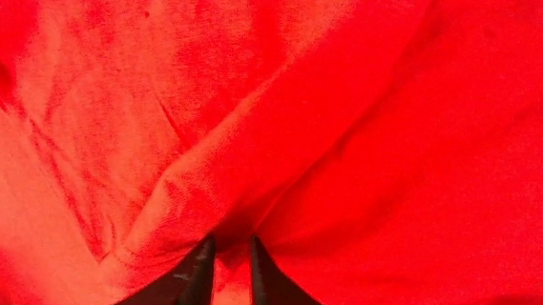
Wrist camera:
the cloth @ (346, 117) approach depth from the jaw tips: 0.4in
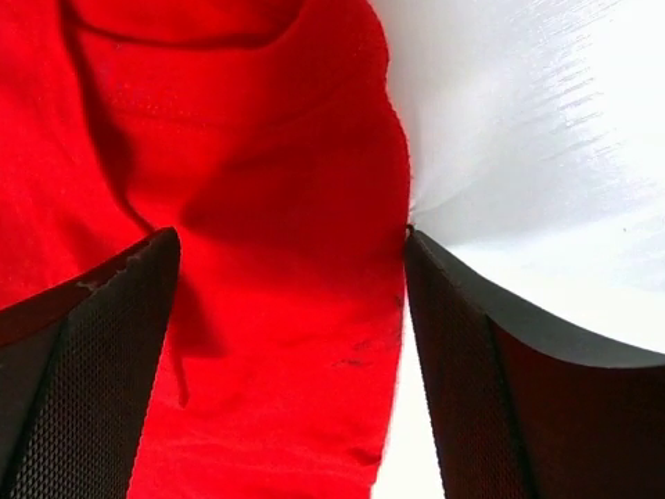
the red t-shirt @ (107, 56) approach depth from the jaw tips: 1.1in
